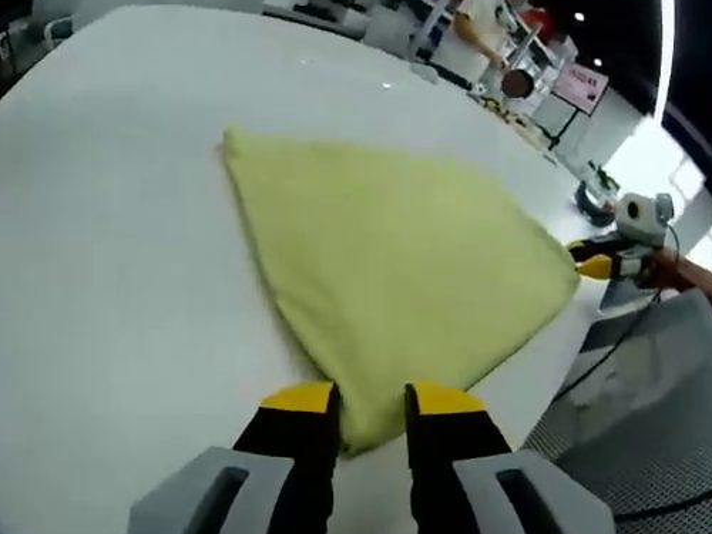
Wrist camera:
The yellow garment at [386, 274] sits 17.8 cm from the camera.
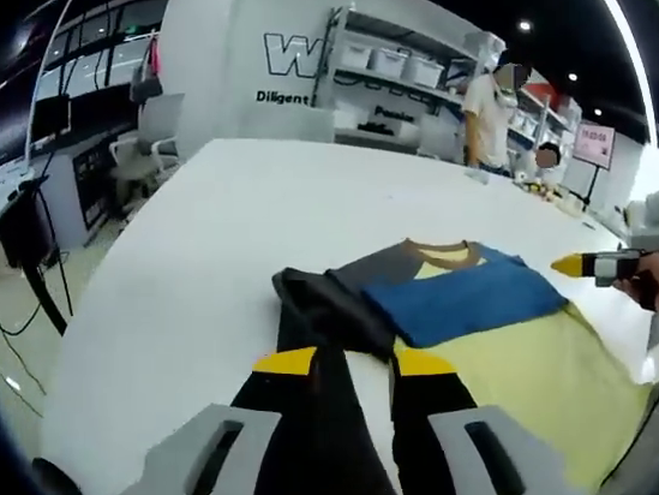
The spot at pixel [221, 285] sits 24.2 cm from the camera.
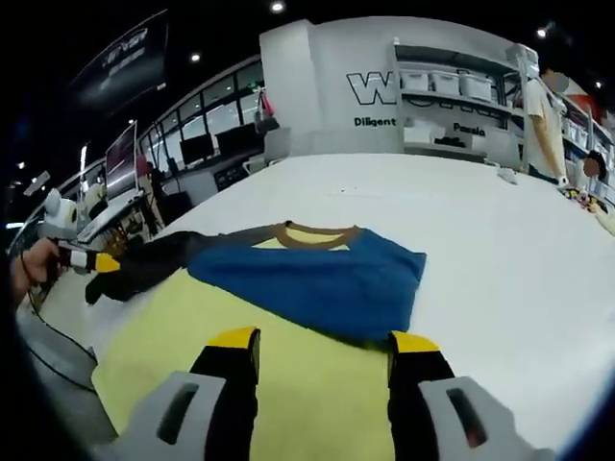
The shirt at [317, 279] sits 22.9 cm from the camera.
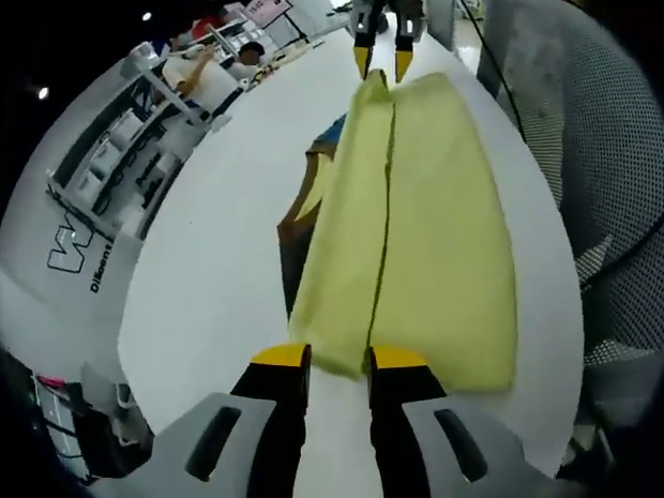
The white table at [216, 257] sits 30.1 cm from the camera.
